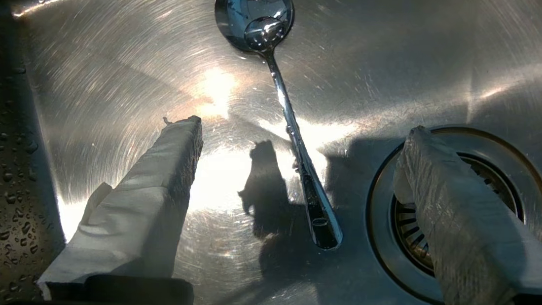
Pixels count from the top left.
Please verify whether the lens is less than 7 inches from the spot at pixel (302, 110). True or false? false
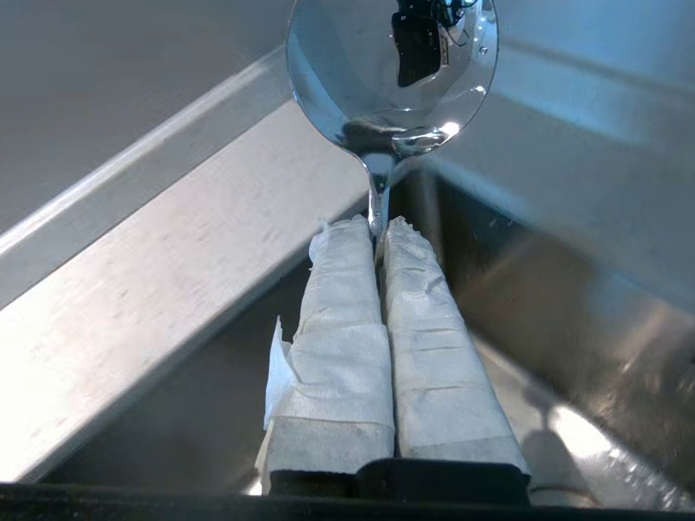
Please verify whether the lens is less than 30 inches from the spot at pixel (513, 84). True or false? true
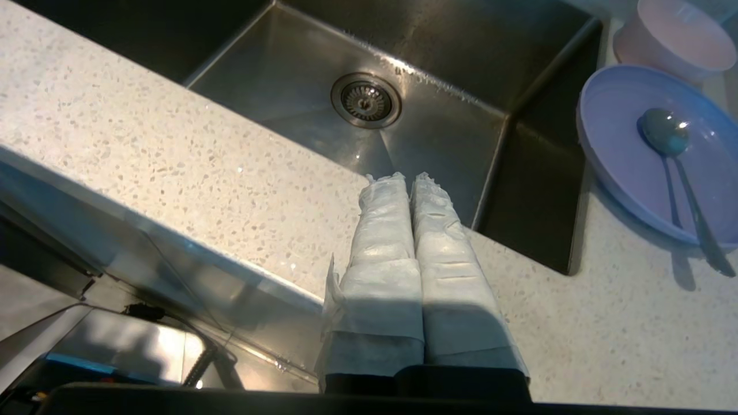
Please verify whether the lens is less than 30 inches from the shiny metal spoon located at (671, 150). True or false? true
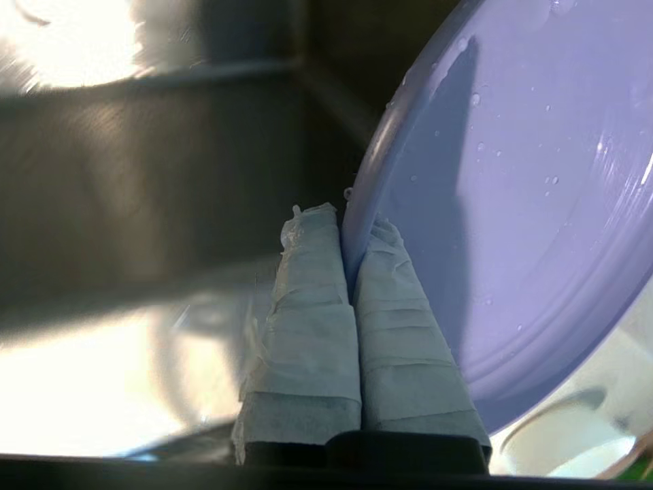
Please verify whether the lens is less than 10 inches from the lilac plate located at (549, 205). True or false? true
